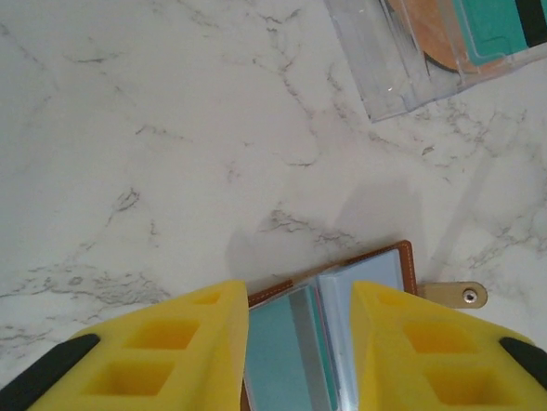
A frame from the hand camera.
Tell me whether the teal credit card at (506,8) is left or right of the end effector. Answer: right
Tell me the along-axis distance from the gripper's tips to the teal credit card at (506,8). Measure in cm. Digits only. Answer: 18.6
